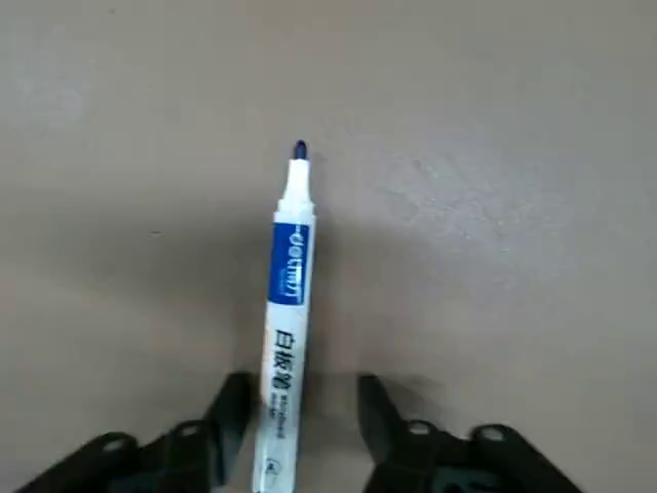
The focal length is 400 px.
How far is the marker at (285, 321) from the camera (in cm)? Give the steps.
True span ≈ 1.5 cm
Endpoints: (265, 320), (308, 323)
Span in the image = √((308 - 265)² + (323 - 320)²) = 43 px
Distance = focal length · true span / span in the image = 400 · 1.5 / 43 = 14.0 cm
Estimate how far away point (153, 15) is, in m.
0.151
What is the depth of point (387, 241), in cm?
14.8
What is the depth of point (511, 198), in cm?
14.5
